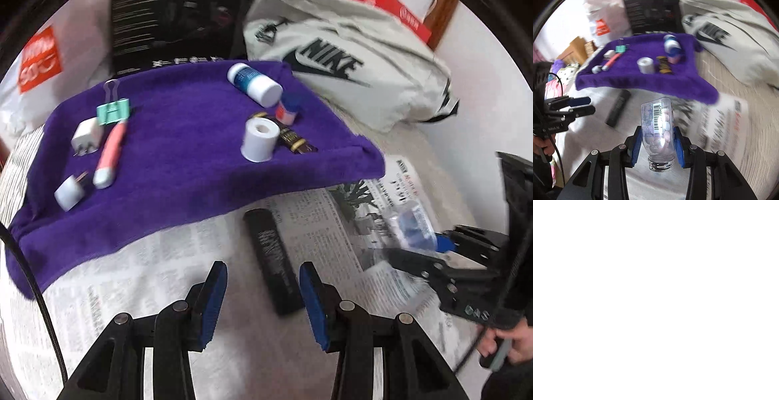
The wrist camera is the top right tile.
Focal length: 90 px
Is the white roll located at (646, 64) less than 13 cm away from where the picture was taken?
No
Is the spot at (613, 80) less than 37 cm away from where the picture was taken?
Yes
Is the spot at (688, 150) less than 3 cm away from where the picture was taken?
No
Is the purple towel located at (640, 83) less than 8 cm away from where the picture was taken?
No
Is the spot at (590, 70) less than 40 cm away from where the picture was taken?
Yes
Is the spot at (591, 109) less than 7 cm away from where the picture was taken?
No
